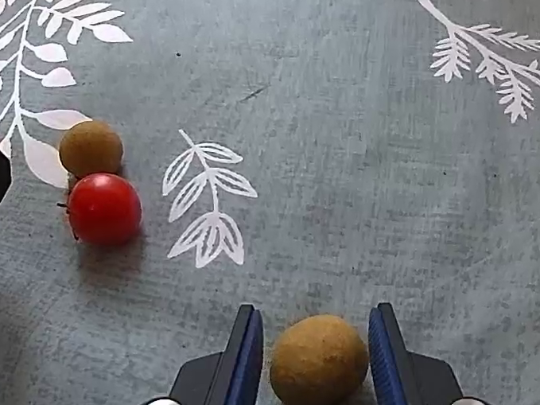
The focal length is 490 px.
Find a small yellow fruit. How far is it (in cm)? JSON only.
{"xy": [321, 356], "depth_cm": 11.7}
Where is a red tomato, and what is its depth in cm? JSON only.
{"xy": [105, 212], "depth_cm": 16.3}
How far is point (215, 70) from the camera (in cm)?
25.0
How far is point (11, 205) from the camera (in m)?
0.189
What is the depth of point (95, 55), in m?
0.270
